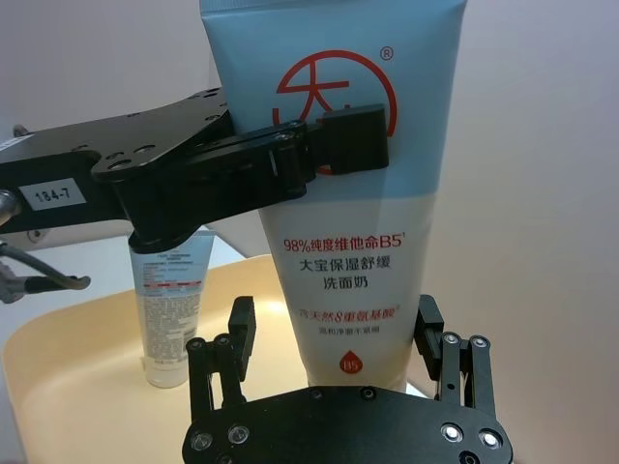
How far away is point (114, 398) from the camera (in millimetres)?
380

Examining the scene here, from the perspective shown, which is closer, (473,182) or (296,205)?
(296,205)

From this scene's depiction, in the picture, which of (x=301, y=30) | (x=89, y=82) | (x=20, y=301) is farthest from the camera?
(x=89, y=82)

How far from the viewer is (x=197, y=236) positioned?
35.9cm

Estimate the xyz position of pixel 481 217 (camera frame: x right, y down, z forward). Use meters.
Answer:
(0.166, -0.014, 0.371)

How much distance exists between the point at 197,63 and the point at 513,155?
0.546 m

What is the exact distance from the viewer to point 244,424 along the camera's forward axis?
0.112m

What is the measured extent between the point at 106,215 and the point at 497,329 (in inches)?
14.68

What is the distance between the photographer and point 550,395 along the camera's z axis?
0.350m

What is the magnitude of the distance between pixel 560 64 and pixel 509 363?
0.906 feet

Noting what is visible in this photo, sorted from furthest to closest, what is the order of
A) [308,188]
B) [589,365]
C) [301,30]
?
[589,365], [308,188], [301,30]

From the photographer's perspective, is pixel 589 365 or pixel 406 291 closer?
pixel 406 291

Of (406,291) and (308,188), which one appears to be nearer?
(308,188)

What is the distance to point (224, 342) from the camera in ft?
0.480

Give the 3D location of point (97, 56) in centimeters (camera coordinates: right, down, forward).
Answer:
(-32.6, -26.8, 57.3)

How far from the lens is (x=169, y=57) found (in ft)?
2.069

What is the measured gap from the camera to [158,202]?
97 mm

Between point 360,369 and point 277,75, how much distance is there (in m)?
0.119

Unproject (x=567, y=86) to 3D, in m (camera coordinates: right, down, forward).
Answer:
(0.206, -0.117, 0.302)

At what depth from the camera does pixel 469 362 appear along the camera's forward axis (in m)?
0.142

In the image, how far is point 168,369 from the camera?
0.390 meters

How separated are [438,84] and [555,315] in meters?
0.321

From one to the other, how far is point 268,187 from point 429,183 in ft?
0.162
